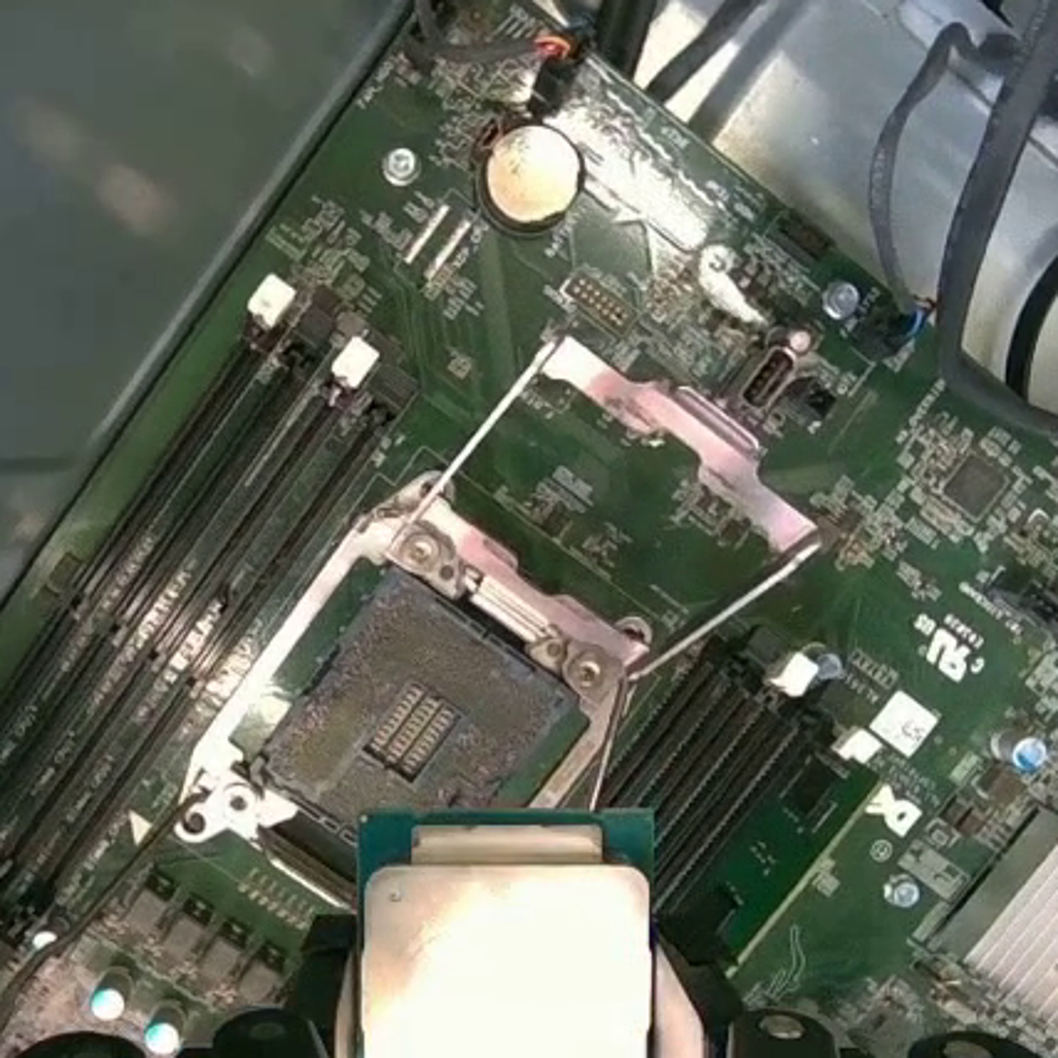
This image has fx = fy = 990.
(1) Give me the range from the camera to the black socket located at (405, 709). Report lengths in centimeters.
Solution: 22.5 cm
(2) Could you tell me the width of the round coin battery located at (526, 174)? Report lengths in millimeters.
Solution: 23 mm
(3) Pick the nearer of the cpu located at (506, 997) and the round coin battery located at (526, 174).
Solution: The cpu
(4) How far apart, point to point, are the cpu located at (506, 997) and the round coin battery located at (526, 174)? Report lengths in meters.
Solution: 0.160 m
